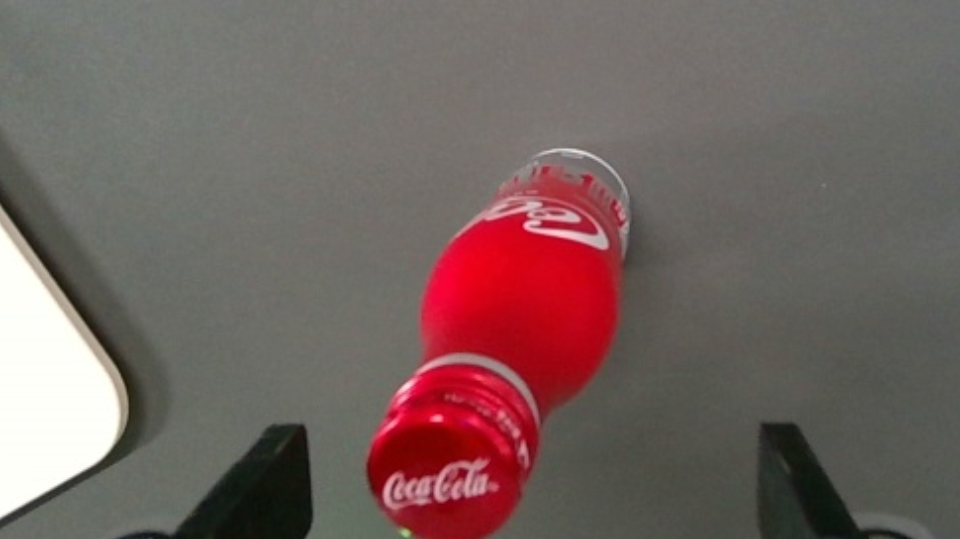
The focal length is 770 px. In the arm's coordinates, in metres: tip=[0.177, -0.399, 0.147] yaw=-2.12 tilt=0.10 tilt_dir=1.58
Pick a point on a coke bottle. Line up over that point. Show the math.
Coke bottle: at (450, 476)
Going straight down, the gripper lands at: (525, 437)
Offset right in the picture ≈ -0.008 m
Offset up in the picture ≈ 0.009 m (as if seen from straight overhead; perspective puts the point's pixel below the landing spot)
Picture right, in the arm's axes = (cos(yaw), sin(yaw)) = (cos(-2.12), sin(-2.12)) = (-0.522, -0.853)
Picture up, in the arm's axes = (-sin(yaw), cos(yaw)) = (0.853, -0.522)
Move = offset right * picture right + offset up * picture up = -0.008 * (-0.522, -0.853) + 0.009 * (0.853, -0.522) = (0.012, 0.002) m
Target = tip + move = (0.177, -0.399) + (0.012, 0.002) = (0.189, -0.397) m
Distance to move = sqrt(0.012^2 + 0.002^2) = 0.012 m
Already lined up (within 0.02 m)? 0.012 < 0.02, so yes
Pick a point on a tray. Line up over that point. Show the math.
Tray: at (0, 353)
Going straight down, the gripper lands at: (525, 437)
Offset right in the picture ≈ -0.262 m
Offset up in the picture ≈ -0.053 m (as if seen from straight overhead; perspective puts the point's pixel above the landing spot)
Picture right, in the arm's axes = (cos(yaw), sin(yaw)) = (cos(-2.12), sin(-2.12)) = (-0.522, -0.853)
Picture up, in the arm's axes = (-sin(yaw), cos(yaw)) = (0.853, -0.522)
Move = offset right * picture right + offset up * picture up = -0.262 * (-0.522, -0.853) + (-0.053) * (0.853, -0.522) = (0.092, 0.251) m
Target = tip + move = (0.177, -0.399) + (0.092, 0.251) = (0.269, -0.148) m
Distance to move = sqrt(0.092^2 + 0.251^2) = 0.267 m
Already lined up (within 0.02 m)? 0.267 >= 0.02, so no
